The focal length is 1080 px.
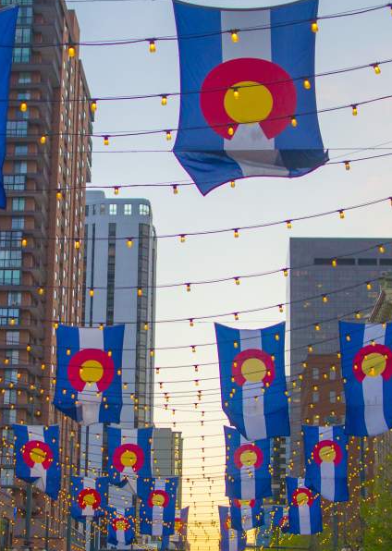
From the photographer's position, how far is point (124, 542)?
201 feet

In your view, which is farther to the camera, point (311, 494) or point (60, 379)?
point (311, 494)

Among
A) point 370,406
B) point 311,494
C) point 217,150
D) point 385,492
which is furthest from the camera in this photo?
point 311,494

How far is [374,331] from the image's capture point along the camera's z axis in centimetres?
3181

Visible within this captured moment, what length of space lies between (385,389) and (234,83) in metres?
14.3

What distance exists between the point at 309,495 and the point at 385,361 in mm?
23195

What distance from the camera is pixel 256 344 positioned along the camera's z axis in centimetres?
3270

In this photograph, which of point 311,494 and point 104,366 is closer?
point 104,366

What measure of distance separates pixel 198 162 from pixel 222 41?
2146 mm

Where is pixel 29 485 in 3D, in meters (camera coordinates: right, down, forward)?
(-8.14, 10.25, 51.92)

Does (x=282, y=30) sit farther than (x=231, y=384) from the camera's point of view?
No

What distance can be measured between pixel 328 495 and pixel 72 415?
14.4 m

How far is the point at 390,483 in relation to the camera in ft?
127

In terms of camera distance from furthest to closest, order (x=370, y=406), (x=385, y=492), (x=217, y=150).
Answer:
(x=385, y=492) → (x=370, y=406) → (x=217, y=150)

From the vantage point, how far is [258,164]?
19.1m

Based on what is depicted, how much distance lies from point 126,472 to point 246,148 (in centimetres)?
3256

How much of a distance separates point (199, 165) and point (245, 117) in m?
1.15

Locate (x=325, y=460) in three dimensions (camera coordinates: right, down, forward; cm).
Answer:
(534, 761, 4415)

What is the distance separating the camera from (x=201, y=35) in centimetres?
1915

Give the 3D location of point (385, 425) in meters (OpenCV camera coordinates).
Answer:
(5.39, 4.26, 30.56)

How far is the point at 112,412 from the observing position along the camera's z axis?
115 ft

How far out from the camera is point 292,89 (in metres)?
19.1

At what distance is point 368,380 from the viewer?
3122 cm
